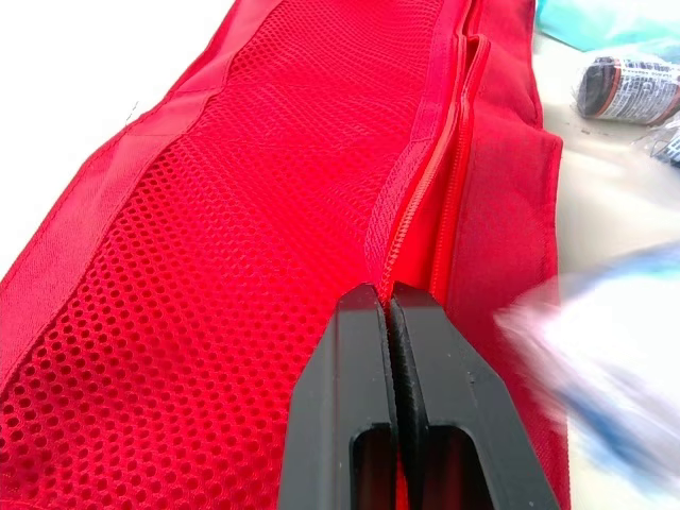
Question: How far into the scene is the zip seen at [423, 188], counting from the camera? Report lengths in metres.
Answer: ~0.114 metres

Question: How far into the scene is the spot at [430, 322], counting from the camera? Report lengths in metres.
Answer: ~0.073 metres

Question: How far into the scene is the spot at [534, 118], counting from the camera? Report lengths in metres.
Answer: ~0.180 metres

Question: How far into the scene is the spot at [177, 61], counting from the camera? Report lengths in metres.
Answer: ~0.229 metres

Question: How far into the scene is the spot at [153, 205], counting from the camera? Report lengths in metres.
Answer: ~0.143 metres

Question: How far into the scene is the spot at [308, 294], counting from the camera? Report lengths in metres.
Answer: ~0.120 metres

